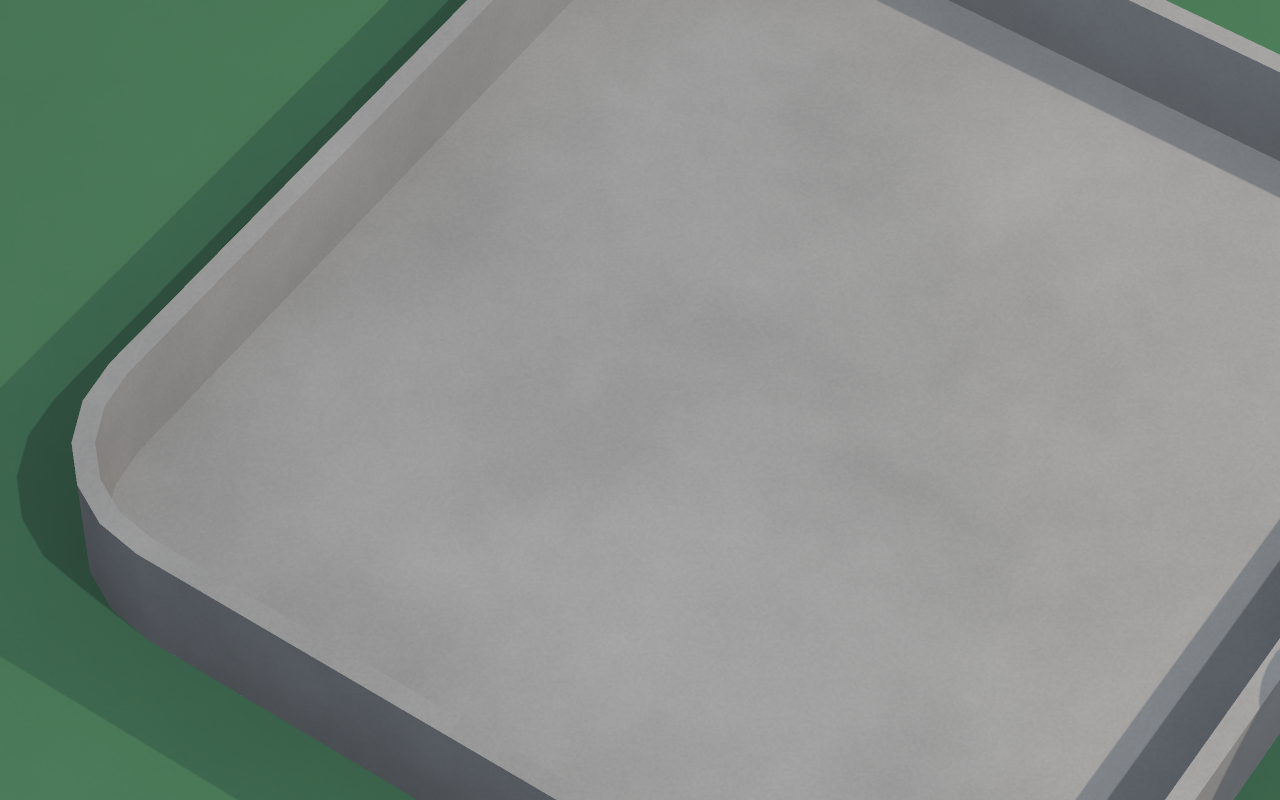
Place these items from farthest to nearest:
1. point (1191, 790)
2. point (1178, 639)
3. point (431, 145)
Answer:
point (431, 145) > point (1178, 639) > point (1191, 790)

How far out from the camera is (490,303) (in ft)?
2.917

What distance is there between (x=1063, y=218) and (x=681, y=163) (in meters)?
0.086

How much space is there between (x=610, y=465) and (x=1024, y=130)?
135mm

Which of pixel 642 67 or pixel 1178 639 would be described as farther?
pixel 642 67

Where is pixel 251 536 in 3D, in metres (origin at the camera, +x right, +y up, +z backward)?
(-0.081, -0.028, -0.849)

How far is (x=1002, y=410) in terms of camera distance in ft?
2.865

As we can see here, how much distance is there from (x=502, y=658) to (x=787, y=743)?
0.061 metres

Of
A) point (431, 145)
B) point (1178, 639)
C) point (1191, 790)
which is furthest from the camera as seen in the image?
point (431, 145)

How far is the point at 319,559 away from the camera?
0.845 metres

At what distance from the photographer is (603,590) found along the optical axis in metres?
0.842

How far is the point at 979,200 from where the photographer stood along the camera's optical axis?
2.987 feet

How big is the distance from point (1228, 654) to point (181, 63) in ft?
0.915

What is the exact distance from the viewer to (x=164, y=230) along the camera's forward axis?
90.4cm

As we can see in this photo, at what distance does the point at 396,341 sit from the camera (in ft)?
2.894

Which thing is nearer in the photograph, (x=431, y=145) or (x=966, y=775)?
(x=966, y=775)

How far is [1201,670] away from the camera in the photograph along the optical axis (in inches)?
32.76

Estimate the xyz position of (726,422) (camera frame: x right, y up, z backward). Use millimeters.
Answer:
(18, -5, -870)

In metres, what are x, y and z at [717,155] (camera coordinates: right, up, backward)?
(0.017, 0.055, -0.917)

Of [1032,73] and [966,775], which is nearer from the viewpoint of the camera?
[966,775]

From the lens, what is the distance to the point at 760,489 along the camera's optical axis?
0.859 metres

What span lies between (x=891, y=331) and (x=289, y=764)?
0.167 m

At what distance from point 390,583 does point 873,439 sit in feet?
0.356
